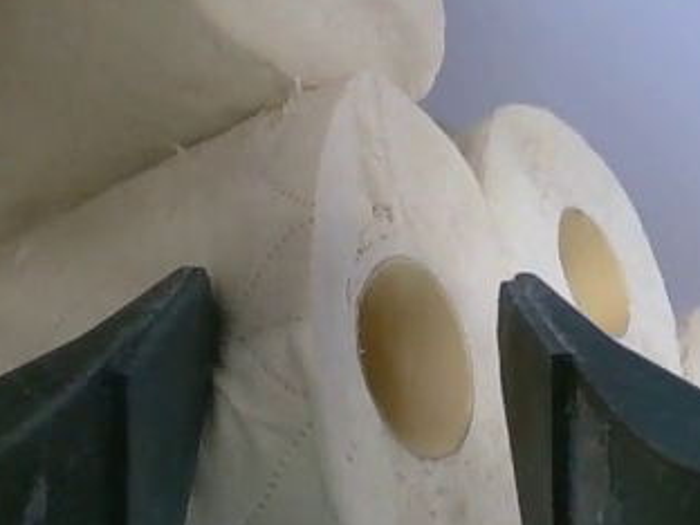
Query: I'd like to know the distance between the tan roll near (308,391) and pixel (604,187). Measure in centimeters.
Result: ~18.1 centimetres
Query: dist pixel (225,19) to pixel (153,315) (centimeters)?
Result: ~6.9 centimetres
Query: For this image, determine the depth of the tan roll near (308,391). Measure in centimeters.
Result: ~13.4 centimetres
